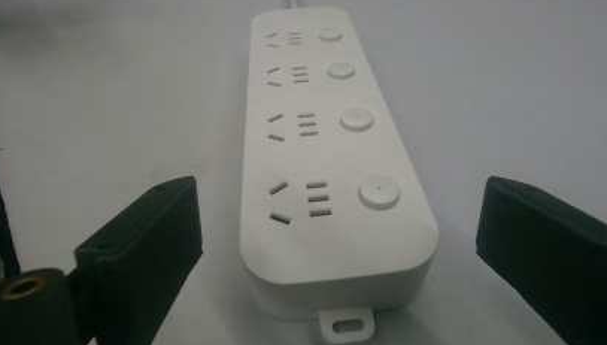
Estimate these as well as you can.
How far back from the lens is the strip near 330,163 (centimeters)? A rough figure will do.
About 13 cm from the camera.

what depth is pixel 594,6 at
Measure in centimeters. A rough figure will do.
30 cm, roughly.

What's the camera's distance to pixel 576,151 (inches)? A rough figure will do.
Roughly 7 in from the viewpoint.

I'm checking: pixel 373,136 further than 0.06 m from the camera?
yes

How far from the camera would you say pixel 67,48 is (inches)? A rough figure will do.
Close to 11 in.

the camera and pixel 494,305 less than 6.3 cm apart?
no

